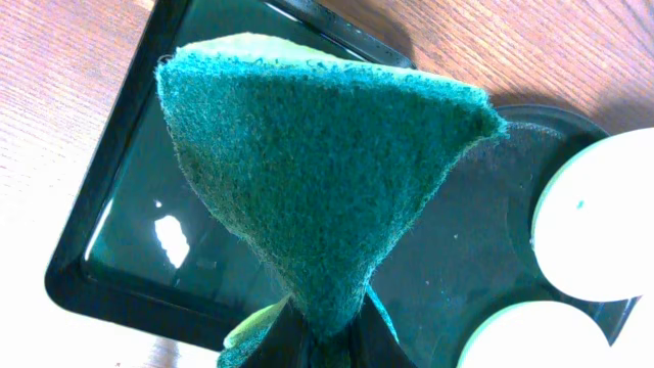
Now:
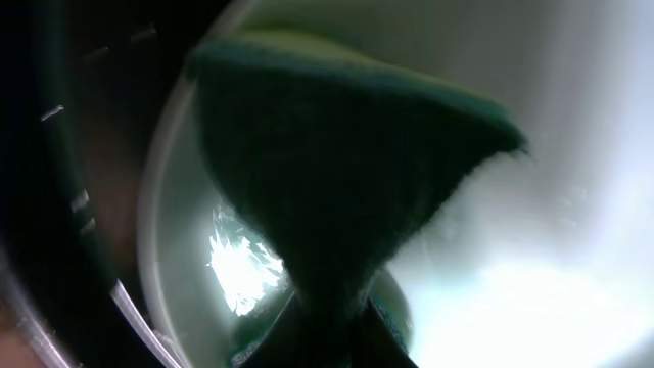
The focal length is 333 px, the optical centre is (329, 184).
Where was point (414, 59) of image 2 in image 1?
[441, 240]
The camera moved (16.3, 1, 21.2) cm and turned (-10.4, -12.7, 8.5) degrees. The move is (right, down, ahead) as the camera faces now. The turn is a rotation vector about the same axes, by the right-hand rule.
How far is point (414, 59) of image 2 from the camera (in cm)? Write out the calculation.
Match in image 1: (441, 240)
Lens distortion: small
Without the rotation = (441, 240) rotated by (10.4, 12.7, -8.5) degrees = (533, 157)
Parallax in x = 533 - 414 = 119 px
Pixels from centre = 533 - 329 = 204 px
Depth = (focal length * move right - pixels from centre * move ahead) / parallax = (333 * 16.3 - 204 * 21.2) / 119 = (5427.9 - 4324.8) / 119 = 1103.1 / 119 = 9.3 cm
